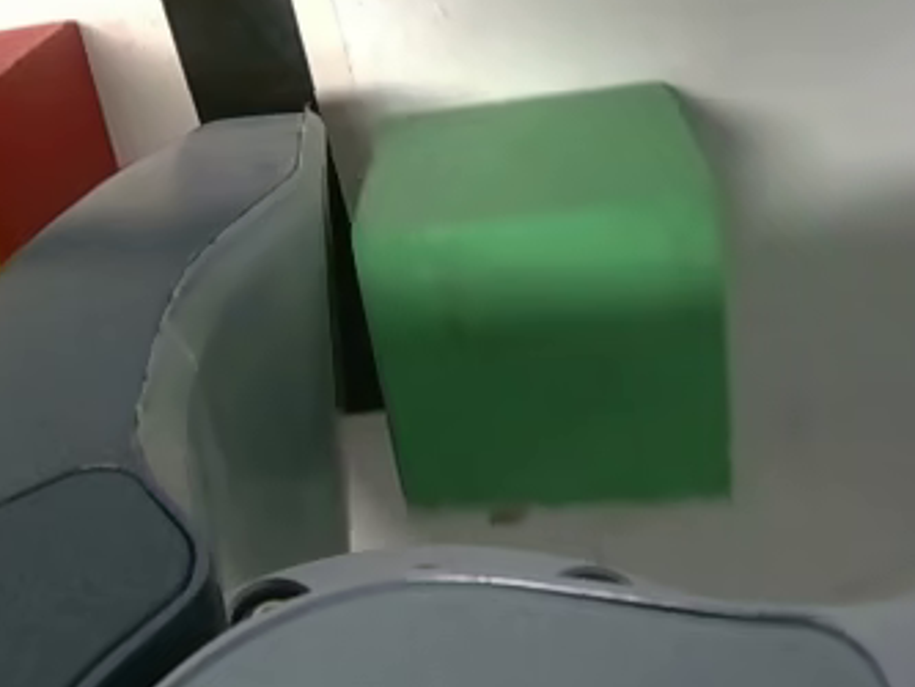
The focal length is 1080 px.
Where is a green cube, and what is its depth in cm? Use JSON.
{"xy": [542, 234], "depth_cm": 11.7}
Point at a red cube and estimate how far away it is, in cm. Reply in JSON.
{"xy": [17, 86], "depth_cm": 13.6}
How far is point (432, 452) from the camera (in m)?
0.129
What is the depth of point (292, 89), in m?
0.156
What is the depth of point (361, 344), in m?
0.171
